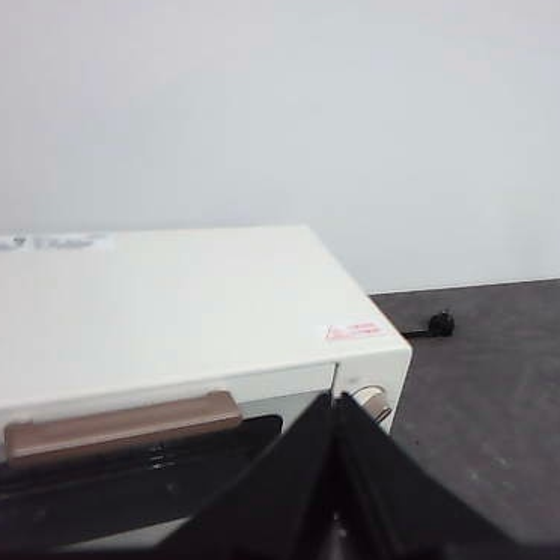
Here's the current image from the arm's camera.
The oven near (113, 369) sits 332 millimetres from the gripper's fingertips.
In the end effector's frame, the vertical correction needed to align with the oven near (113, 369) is 131 millimetres down.
